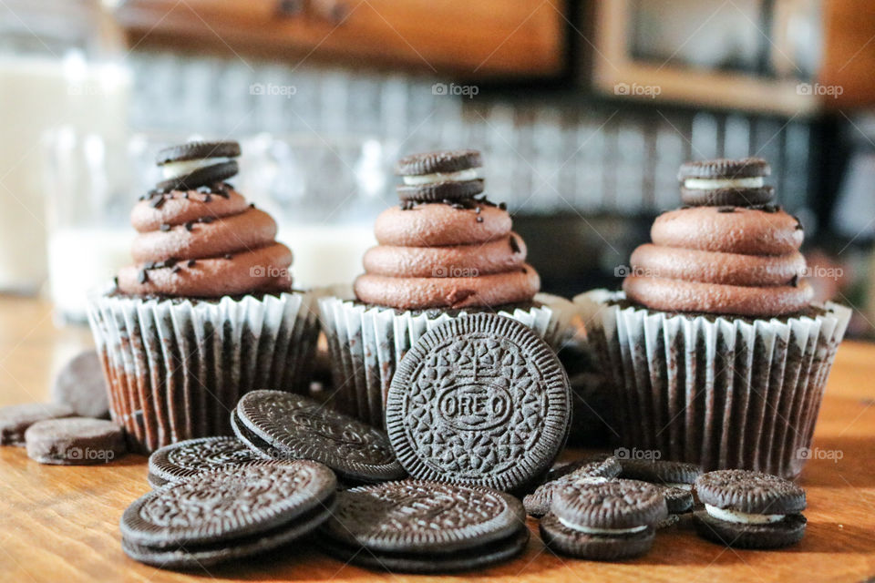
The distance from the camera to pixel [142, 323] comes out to 35 cm.
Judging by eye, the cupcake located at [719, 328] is 33 cm from the camera.
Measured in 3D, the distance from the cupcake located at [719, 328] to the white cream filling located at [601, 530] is 8 cm.
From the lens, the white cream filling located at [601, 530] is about 27 cm away.
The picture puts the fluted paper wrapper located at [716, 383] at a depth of 34 cm.
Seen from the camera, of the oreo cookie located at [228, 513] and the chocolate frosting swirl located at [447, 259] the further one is the chocolate frosting swirl.
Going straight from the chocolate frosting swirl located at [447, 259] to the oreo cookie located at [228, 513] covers 10 cm.
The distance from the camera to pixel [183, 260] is 35 cm.
